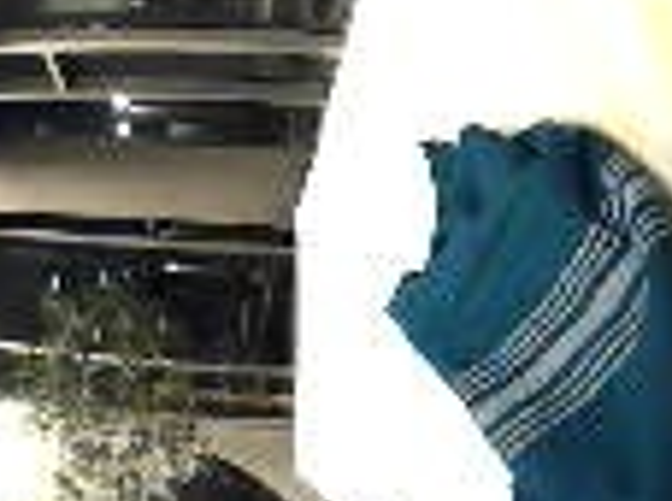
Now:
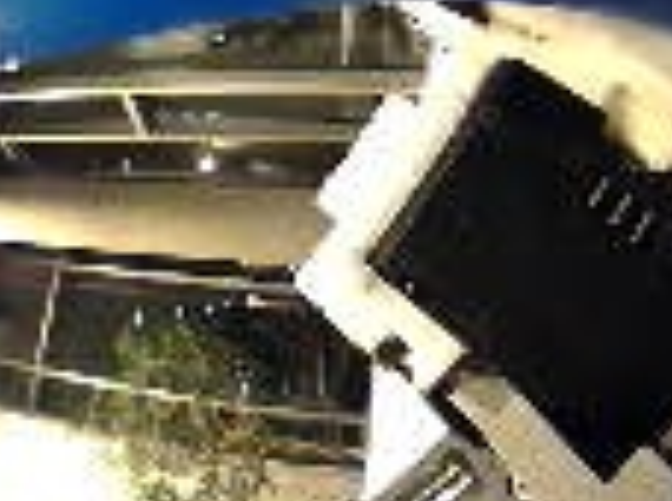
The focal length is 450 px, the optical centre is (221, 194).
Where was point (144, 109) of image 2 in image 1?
[67, 68]
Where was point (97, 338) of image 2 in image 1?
[18, 304]
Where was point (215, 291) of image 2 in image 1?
[132, 251]
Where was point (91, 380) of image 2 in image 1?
[15, 345]
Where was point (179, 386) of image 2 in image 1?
[105, 341]
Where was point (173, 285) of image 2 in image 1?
[91, 246]
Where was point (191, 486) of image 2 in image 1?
[124, 440]
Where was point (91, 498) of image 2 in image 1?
[25, 461]
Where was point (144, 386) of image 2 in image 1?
[69, 343]
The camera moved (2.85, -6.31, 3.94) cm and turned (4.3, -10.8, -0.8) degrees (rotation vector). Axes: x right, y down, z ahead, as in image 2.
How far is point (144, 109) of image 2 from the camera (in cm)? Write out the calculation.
Same point in image 1: (67, 68)
Lens distortion: too large to triangulate
Depth by eye: about 297.8 cm
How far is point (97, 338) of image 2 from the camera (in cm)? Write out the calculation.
Same point in image 1: (18, 304)
Lens distortion: too large to triangulate
Depth by eye: about 345.5 cm
